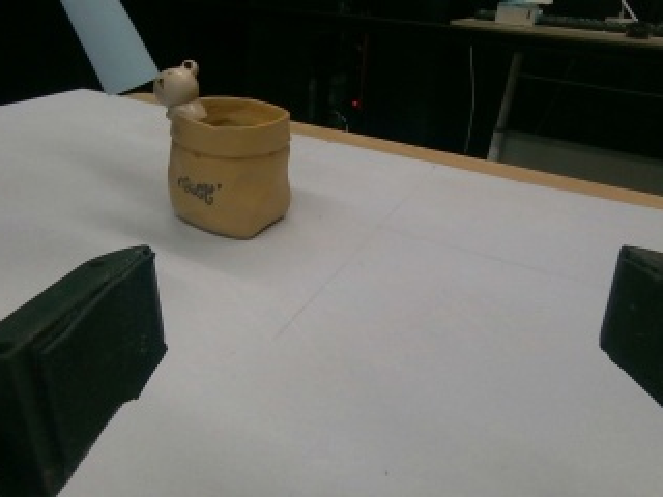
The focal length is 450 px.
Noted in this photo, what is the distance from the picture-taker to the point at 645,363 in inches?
3.16

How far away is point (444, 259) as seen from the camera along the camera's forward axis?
30.0cm

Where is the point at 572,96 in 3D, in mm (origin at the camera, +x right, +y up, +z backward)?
(837, 528, -1531)

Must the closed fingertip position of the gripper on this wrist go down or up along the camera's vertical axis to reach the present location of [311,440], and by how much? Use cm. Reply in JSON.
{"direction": "down", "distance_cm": 7.0}

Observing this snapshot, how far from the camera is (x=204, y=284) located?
0.26 metres

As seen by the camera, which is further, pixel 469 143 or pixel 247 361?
pixel 469 143

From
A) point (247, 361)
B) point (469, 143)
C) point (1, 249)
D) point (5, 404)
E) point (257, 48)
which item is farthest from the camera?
point (469, 143)

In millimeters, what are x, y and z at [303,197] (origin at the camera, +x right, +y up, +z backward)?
(-22, 41, -368)

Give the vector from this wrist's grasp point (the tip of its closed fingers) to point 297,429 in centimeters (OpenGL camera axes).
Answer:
(-2.6, -6.8, -7.2)

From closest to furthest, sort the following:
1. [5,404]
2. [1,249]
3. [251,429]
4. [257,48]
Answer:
[5,404]
[251,429]
[1,249]
[257,48]

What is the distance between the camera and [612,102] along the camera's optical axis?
1484mm

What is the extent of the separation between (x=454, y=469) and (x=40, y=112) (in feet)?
1.88

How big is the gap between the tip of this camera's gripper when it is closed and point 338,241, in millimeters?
202

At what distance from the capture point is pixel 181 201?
311 millimetres

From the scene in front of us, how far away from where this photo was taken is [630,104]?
146.2 centimetres

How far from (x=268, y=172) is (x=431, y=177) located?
18.6 cm

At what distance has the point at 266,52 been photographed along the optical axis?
1.49m

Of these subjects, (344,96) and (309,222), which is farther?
(344,96)

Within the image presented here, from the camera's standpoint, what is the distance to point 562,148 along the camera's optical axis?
157.9cm

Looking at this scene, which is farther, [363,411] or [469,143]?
[469,143]

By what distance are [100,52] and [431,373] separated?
9.43 inches

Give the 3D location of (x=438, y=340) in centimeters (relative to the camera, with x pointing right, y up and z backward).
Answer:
(5.6, -4.8, -23.3)

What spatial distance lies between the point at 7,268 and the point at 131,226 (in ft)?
0.25

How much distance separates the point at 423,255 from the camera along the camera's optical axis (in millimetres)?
304

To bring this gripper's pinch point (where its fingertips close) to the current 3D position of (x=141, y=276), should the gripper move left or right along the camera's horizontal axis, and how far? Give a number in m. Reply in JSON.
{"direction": "left", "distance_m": 0.046}

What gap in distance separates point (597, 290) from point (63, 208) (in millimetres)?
374

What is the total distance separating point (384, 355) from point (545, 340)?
3.54 inches
